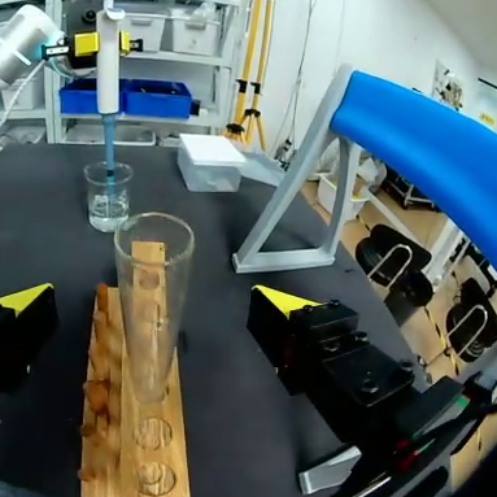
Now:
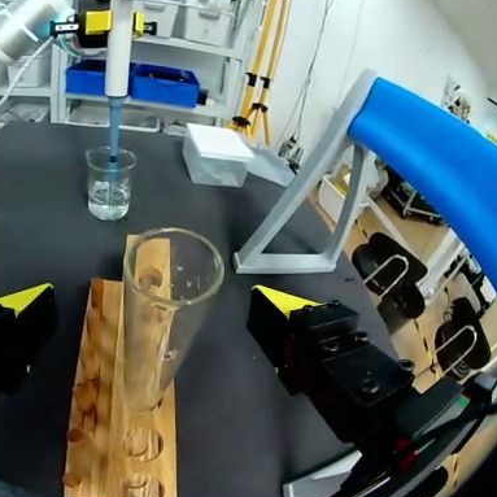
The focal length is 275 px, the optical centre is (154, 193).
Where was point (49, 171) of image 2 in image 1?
[50, 190]
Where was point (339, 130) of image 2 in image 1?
[321, 126]
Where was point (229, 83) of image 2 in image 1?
[220, 92]
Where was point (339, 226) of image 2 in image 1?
[333, 219]
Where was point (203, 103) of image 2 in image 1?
[196, 113]
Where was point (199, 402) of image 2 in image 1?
[207, 398]
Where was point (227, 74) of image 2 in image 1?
[218, 83]
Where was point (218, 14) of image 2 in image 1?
[204, 24]
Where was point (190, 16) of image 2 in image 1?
[176, 28]
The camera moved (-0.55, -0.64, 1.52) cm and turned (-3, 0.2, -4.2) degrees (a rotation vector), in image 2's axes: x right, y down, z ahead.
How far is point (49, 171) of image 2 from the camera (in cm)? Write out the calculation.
Match in image 1: (50, 190)
Lens distortion: too large to triangulate
Depth by eye: about 45.3 cm
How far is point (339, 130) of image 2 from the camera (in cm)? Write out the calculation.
Match in image 1: (321, 126)
Lens distortion: too large to triangulate
Depth by eye: about 21.6 cm
